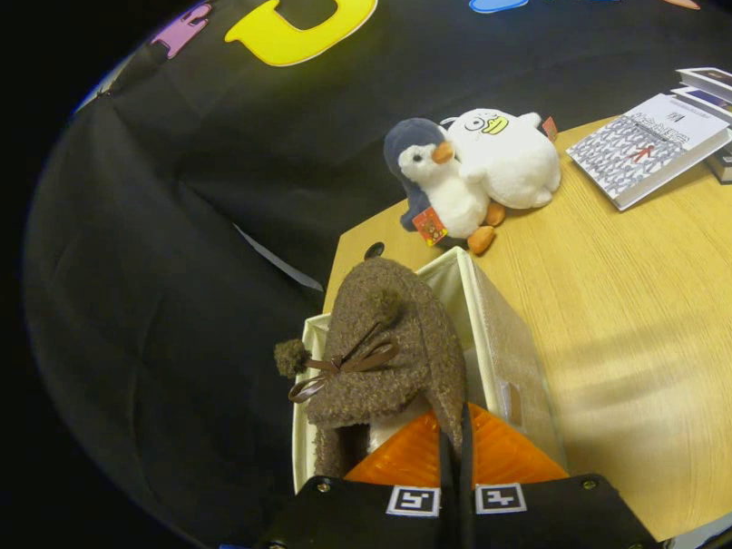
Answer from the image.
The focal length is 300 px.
Estimate how far the table @ column 702, row 316 lies from the brown fuzzy shoe @ column 387, row 352 in the physical scene. [centimetres] Just the number. 31.6
Check if pixel column 322, row 161 is closer to camera than the table @ column 702, row 316. no
I want to know how far pixel column 242, row 287 is from the camera. [centimetres] Just the number. 88.1
What's the range from the camera to pixel column 298, row 196? [centimetres] Just the number. 78.1
Is the brown fuzzy shoe @ column 387, row 352 less than 6cm away from where the picture was taken? no
How far away from the viewer does pixel column 341, row 102 sit? [centimetres] Just the number. 53.1
Along the viewing direction, how far away is pixel column 430, row 511? [centimetres] Just the number. 5.5
how far away is pixel column 398, row 372 from the camera in this shot
[centimetres] Just the number. 13.6
